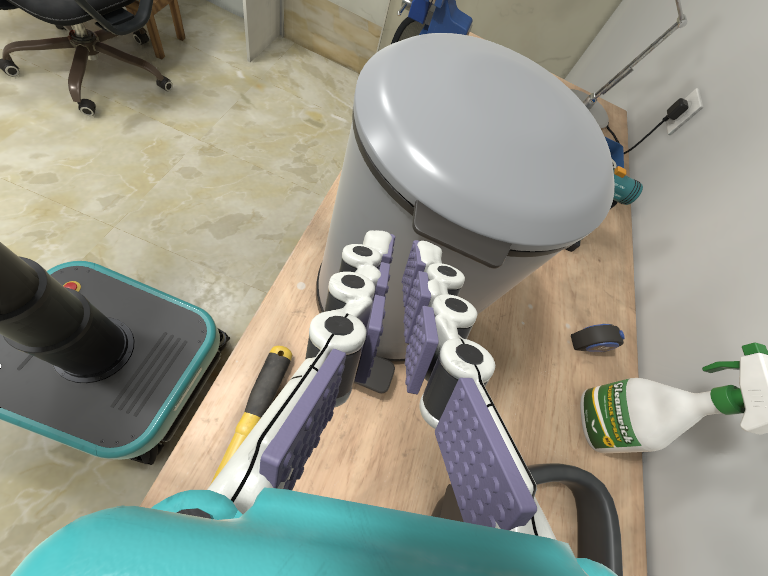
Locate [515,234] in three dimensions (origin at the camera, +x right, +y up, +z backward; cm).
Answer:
(9.6, 3.9, -25.7)

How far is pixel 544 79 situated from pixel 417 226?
8.02 inches

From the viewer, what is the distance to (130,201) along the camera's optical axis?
59.59 inches

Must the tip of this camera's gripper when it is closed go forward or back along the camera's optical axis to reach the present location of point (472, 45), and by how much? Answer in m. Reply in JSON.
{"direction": "forward", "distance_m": 0.171}

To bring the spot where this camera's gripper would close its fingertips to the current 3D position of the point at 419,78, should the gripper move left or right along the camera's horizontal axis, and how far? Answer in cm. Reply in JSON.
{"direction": "right", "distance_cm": 2.2}

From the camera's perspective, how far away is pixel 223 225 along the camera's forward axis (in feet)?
5.174

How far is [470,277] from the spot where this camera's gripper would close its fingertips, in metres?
0.177

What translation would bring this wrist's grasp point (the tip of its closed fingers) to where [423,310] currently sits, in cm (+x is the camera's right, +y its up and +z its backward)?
(0.6, -1.2, 3.9)

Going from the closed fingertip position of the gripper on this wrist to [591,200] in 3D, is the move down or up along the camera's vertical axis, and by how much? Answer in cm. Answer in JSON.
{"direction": "up", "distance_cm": 6.4}

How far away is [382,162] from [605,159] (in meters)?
0.199

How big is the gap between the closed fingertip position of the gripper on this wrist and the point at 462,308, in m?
0.042

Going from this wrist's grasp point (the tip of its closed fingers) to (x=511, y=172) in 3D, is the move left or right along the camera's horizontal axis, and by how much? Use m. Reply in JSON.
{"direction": "right", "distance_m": 0.087}

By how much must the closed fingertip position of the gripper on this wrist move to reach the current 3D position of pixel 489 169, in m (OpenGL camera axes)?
(0.070, 0.080, -0.105)

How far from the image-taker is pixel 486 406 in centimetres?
8.2

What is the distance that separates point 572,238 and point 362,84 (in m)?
0.208

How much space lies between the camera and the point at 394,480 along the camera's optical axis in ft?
1.627

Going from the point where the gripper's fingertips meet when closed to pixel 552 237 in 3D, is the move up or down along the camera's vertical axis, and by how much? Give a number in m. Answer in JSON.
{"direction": "up", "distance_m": 0.033}

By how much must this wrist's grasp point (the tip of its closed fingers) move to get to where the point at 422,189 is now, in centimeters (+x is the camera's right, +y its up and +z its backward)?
(2.2, 6.6, -10.3)

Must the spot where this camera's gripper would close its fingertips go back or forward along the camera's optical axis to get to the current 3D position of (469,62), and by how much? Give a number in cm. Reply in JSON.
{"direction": "forward", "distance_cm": 14.5}

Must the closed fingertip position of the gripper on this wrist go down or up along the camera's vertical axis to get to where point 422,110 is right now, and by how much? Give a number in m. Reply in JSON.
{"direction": "up", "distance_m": 0.128}
